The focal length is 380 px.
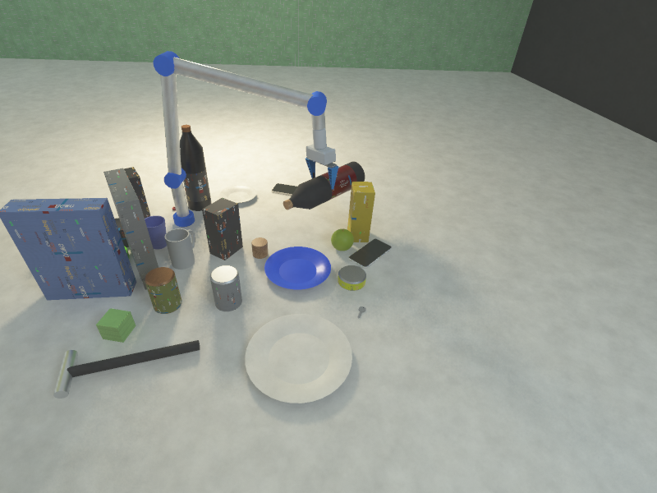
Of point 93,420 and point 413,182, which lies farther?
point 413,182

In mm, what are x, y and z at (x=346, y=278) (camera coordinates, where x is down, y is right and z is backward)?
(94, 52, -1113)

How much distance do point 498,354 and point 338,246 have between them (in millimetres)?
560

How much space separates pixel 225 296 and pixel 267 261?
22.1cm

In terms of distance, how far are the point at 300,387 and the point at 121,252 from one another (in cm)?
59.9

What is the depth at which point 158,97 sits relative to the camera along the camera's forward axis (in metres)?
2.522

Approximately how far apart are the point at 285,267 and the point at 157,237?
423 millimetres

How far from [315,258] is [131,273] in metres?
0.542

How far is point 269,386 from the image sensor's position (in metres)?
0.843

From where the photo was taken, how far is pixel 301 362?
0.908 metres

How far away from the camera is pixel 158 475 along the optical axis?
0.701 meters

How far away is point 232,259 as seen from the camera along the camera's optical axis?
47.69 inches

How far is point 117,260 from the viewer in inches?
38.57

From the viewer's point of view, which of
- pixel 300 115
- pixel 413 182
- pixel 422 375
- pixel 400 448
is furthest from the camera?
pixel 300 115

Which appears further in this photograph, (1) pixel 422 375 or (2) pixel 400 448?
(1) pixel 422 375

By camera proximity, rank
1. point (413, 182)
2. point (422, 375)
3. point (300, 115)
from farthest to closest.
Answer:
point (300, 115), point (413, 182), point (422, 375)

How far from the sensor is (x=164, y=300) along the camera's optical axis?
38.61 inches

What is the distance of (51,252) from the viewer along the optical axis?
942 millimetres

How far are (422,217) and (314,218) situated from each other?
42.3cm

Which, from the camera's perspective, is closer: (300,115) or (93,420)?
(93,420)

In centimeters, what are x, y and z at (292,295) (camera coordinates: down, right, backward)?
(14.3, -10.4, -109.4)

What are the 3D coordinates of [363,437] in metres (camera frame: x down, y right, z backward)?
(0.395, 0.072, -0.775)

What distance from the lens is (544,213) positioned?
154.4 centimetres
